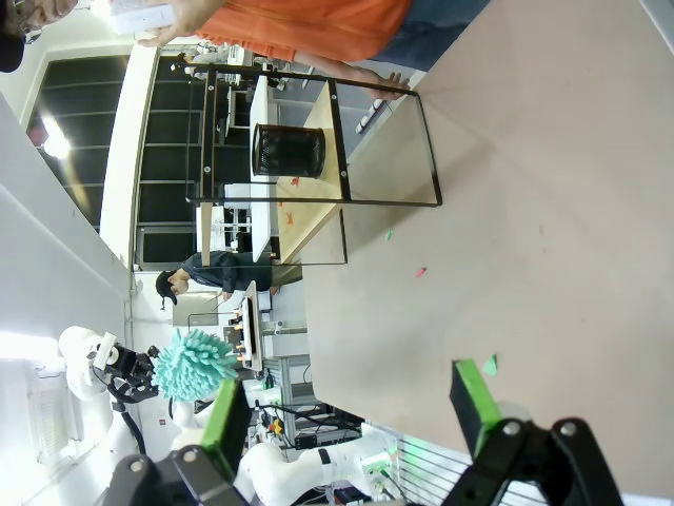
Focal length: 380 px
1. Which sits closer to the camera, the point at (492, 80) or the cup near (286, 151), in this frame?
The point at (492, 80)
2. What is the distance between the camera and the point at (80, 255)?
3.225 m
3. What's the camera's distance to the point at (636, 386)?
0.252 m
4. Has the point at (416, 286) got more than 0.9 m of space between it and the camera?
No
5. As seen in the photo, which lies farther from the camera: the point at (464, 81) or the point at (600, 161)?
The point at (464, 81)
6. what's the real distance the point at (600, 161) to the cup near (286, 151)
0.422 m
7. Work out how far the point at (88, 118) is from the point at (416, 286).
5.687 m
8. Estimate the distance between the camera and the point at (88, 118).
4.369 m
